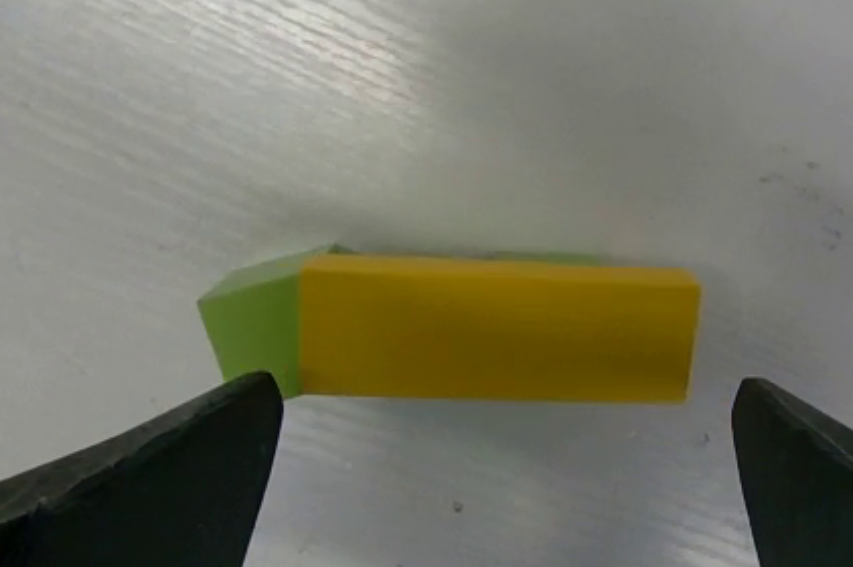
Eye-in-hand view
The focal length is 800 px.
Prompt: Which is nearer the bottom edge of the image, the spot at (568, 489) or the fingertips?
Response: the spot at (568, 489)

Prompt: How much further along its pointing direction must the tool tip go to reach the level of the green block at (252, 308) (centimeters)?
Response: ~1.6cm

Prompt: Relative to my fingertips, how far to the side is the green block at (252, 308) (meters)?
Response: left by 0.049m

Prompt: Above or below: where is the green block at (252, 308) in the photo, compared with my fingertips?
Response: above

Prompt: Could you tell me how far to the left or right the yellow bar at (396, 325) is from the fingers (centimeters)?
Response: left by 2.0cm

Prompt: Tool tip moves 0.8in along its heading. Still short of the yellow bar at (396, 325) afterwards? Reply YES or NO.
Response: NO

